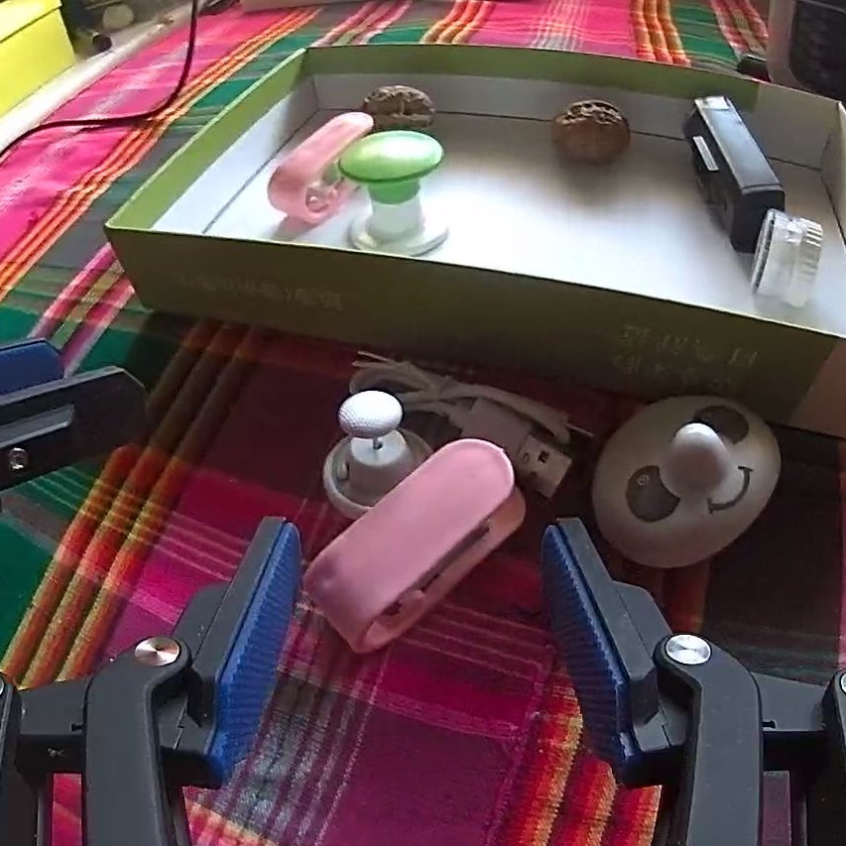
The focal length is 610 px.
Input: To bring the camera into contact with one of the green-capped knob or the pink clip, which needs less travel?
Options: the green-capped knob | the pink clip
Output: the pink clip
Input: A robot reported the pink clip as the more distant object compared with the green-capped knob. Was that report accurate?
Options: no | yes
Output: no
